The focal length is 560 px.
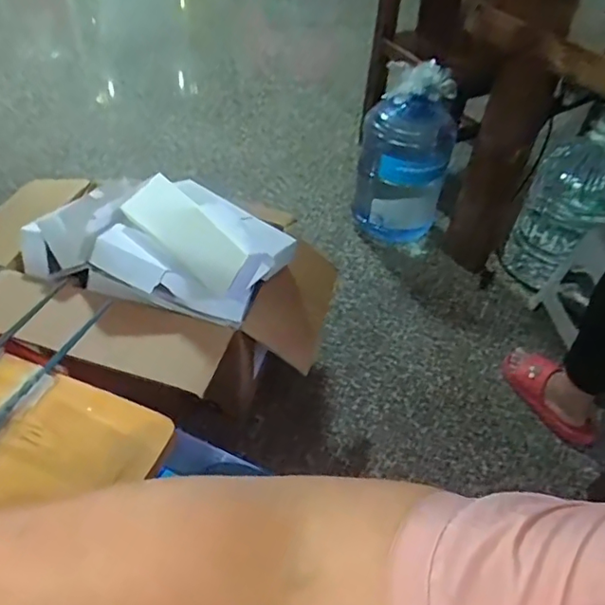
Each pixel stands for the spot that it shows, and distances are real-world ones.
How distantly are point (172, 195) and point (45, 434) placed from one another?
2.219 ft

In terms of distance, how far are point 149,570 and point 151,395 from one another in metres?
0.89

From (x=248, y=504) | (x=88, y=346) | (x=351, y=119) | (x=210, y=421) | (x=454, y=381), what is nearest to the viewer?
(x=248, y=504)

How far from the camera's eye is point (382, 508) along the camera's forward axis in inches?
12.08

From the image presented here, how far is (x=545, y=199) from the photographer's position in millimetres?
1463

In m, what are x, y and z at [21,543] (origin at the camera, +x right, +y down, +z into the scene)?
(-0.137, 0.118, 0.274)

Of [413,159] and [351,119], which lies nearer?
[413,159]

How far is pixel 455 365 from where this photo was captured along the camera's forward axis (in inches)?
56.51

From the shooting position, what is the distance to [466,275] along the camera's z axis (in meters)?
1.65

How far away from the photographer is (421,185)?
158.2cm

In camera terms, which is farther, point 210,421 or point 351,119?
point 351,119

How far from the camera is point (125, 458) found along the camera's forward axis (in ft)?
1.26

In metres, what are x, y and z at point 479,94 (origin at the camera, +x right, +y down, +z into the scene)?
(0.517, -0.608, 1.640)

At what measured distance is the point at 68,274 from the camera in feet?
3.42

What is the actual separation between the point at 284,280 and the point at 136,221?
12.68 inches

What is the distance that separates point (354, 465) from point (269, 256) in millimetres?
522

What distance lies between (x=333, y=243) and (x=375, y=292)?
9.14 inches

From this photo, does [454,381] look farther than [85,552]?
Yes

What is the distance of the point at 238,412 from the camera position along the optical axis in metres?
1.20

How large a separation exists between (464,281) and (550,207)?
306 millimetres

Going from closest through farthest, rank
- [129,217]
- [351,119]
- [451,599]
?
[451,599] → [129,217] → [351,119]

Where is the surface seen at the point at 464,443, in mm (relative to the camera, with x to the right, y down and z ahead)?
(362, 315, 1256)

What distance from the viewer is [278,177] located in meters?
1.93
